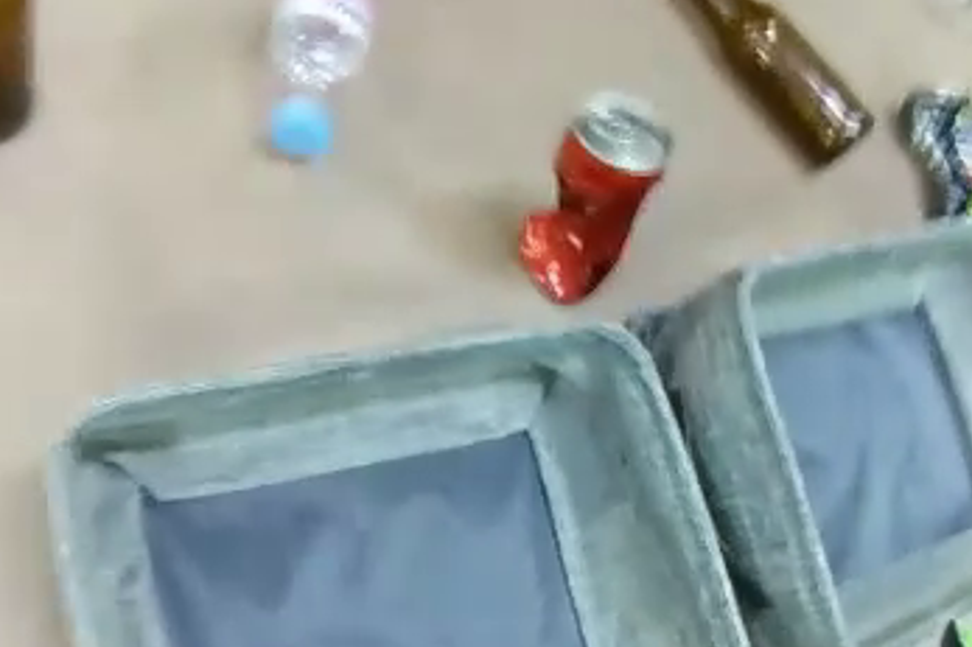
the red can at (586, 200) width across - 0.04 meters
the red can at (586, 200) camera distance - 0.49 meters
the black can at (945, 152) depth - 0.70 meters
